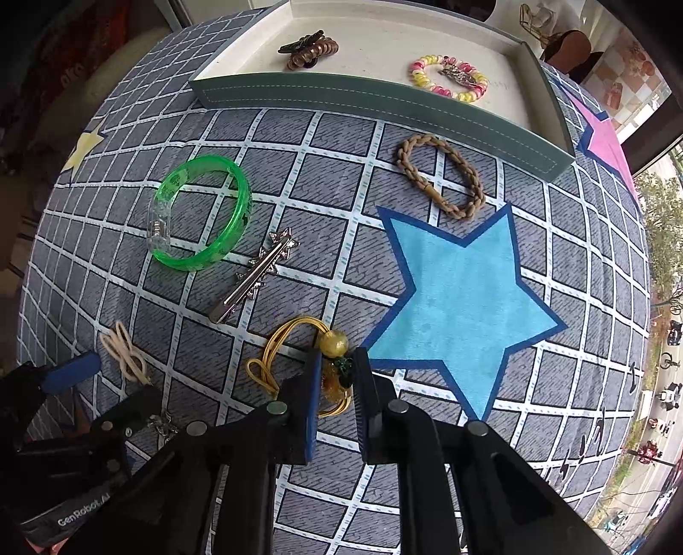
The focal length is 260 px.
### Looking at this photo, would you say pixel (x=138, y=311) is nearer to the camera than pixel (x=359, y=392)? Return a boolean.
False

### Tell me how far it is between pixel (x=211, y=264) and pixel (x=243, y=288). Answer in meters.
0.030

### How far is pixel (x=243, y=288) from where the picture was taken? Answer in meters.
0.130

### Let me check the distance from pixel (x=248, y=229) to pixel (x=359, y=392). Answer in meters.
0.109

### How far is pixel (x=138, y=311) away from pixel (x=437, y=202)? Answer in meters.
0.201

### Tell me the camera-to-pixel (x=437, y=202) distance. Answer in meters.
0.134

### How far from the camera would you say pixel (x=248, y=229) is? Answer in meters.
0.144

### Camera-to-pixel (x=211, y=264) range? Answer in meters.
0.139

